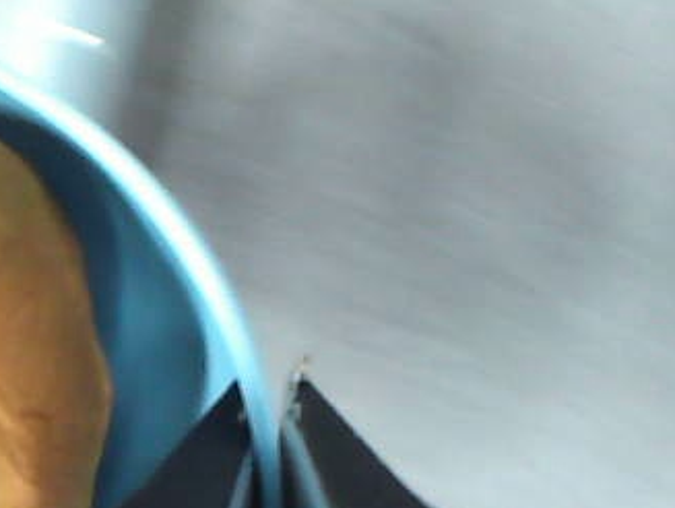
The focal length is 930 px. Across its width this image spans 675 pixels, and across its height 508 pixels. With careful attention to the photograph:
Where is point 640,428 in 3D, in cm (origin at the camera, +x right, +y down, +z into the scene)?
(7.3, 4.2, 23.2)

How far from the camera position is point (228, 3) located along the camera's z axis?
0.881 ft

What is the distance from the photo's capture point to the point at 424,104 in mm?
253

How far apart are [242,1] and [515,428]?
0.140 meters

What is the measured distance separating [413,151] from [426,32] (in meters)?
0.033

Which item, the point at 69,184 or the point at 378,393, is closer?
the point at 69,184

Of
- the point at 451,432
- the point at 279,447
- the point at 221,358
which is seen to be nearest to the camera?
the point at 279,447

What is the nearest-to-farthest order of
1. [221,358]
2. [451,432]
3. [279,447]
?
1. [279,447]
2. [221,358]
3. [451,432]

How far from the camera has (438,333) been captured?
24.5 cm

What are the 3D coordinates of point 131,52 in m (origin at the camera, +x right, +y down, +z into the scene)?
(-0.062, -0.060, 0.274)

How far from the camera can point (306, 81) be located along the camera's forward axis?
26.1 cm

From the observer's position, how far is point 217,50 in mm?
268

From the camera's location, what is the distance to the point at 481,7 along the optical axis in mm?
252

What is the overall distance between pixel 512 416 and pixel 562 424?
1.2 cm

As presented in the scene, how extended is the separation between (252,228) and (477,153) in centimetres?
6.5

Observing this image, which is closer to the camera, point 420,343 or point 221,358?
point 221,358

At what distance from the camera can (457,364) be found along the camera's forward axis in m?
0.243

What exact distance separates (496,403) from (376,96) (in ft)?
0.288

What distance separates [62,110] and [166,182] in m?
0.148

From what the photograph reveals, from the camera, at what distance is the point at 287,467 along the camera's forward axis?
108 mm

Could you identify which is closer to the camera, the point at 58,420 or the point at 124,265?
the point at 58,420

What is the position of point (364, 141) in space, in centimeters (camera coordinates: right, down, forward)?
(0.7, -3.1, 25.5)

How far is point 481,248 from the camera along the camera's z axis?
24.5 centimetres
